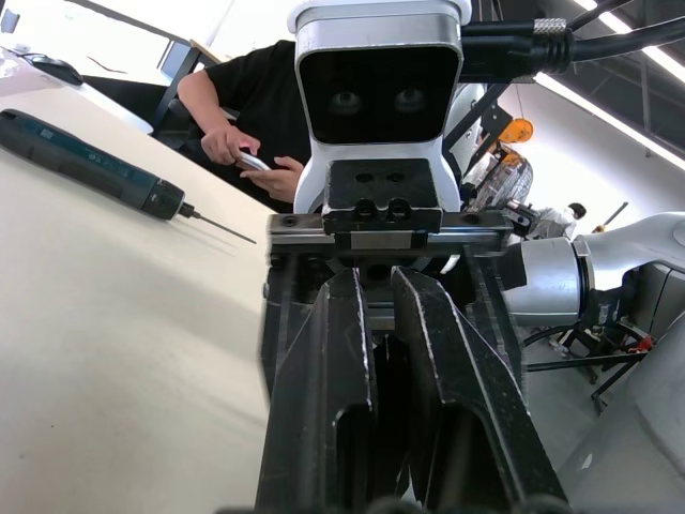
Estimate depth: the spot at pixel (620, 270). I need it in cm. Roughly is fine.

29 cm

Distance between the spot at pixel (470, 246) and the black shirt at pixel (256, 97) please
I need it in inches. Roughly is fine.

42 in

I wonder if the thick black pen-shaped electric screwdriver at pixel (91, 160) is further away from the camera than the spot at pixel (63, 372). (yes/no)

yes

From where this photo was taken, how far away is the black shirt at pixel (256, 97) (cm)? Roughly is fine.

110 cm

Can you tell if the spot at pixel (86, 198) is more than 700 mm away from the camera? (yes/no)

no

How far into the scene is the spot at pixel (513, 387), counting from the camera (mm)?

62 mm

